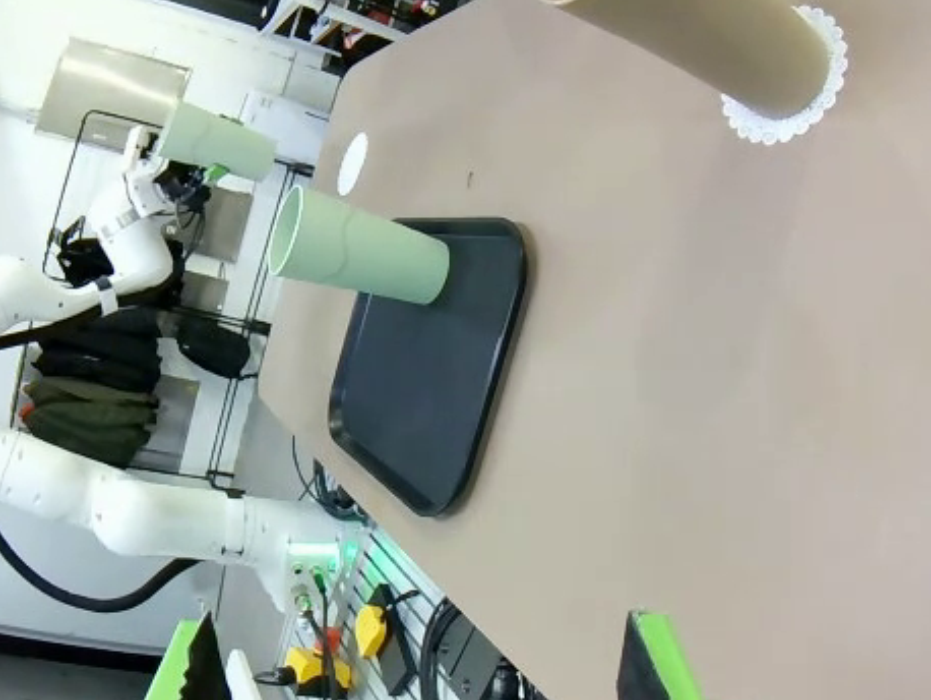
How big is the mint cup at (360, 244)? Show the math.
Real size ≈ 16.9 cm
Edge pixels: (275, 228), (447, 262)
Apparent size = sqrt((447 - 275)^2 + (262 - 228)^2) = 175 px
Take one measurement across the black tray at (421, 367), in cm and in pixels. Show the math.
Real size ≈ 26.4 cm
Edge pixels: (385, 485), (463, 220)
Apparent size = sqrt((463 - 385)^2 + (485 - 220)^2) = 276 px
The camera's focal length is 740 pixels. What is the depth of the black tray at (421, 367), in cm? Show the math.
Distance = focal length * real size / apparent size = 740 * 26.4 / 276 = 70.8 cm
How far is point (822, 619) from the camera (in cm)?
30.2
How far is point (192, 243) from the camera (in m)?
4.269
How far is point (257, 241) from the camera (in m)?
4.427
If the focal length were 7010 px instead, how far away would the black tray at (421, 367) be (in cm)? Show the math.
Distance = focal length * real size / apparent size = 7010 * 26.4 / 276 = 670.5 cm
